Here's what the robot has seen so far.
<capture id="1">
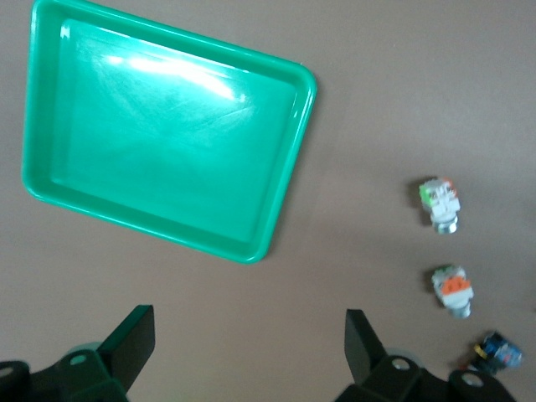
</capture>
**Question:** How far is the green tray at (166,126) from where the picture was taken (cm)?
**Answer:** 41.1 centimetres.

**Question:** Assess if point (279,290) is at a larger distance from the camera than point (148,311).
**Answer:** Yes.

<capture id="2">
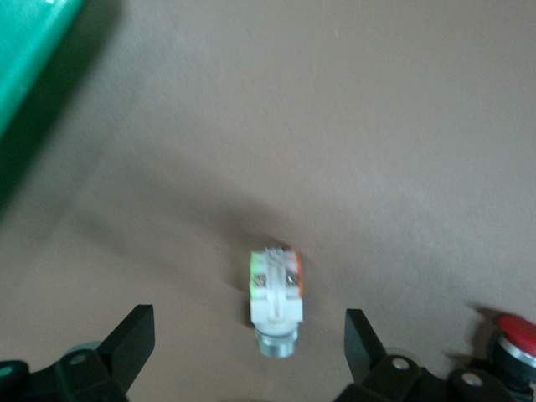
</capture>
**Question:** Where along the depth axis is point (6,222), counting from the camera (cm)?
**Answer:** 21.1 centimetres.

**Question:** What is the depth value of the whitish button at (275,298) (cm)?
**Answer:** 18.6 centimetres.

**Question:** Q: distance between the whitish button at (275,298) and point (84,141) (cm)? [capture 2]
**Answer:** 15.3 centimetres.

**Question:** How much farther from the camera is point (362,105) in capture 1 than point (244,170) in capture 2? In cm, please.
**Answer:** 17.7 centimetres.

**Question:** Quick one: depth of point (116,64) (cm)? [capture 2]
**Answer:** 19.4 centimetres.

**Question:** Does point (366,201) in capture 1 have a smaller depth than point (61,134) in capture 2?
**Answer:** No.

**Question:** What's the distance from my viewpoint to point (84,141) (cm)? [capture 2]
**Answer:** 20.2 centimetres.

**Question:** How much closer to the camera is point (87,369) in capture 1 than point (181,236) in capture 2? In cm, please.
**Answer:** 11.6 centimetres.

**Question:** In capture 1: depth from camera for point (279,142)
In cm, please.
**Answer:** 40.4 centimetres.

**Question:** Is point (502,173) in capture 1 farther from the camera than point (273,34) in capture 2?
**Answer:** Yes.

